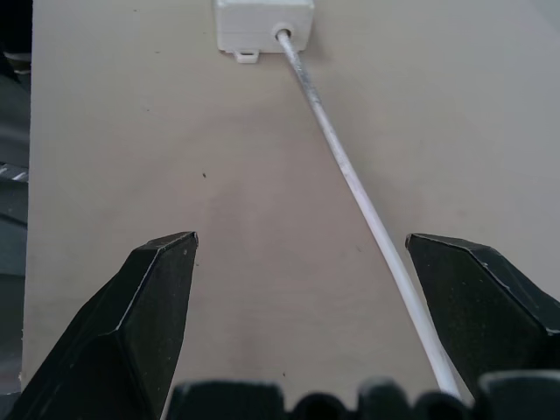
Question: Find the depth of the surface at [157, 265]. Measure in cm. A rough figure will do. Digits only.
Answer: 7

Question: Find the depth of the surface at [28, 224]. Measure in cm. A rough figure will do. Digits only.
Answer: 16

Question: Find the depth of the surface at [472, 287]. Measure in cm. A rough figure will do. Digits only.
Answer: 7

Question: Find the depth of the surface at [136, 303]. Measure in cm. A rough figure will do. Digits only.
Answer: 6

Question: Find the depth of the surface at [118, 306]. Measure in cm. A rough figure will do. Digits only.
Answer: 6

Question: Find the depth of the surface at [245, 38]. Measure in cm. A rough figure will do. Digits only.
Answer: 20

